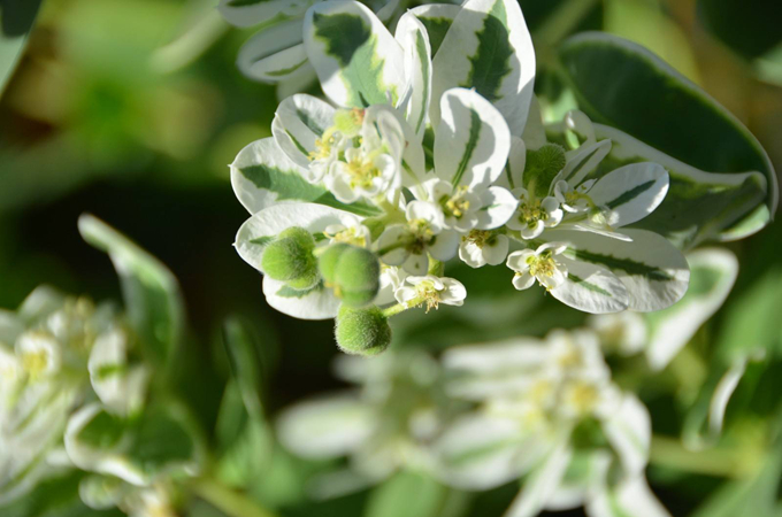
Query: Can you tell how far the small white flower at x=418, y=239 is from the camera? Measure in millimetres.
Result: Roughly 128 mm from the viewpoint.
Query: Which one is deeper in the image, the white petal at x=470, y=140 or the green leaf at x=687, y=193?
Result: It would be the green leaf.
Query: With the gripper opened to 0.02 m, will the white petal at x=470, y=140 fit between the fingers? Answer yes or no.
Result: Yes.
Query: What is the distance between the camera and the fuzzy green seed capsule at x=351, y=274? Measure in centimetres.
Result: 11.9 cm from the camera.
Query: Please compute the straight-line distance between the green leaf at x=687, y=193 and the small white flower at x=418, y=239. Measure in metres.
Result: 0.040 m
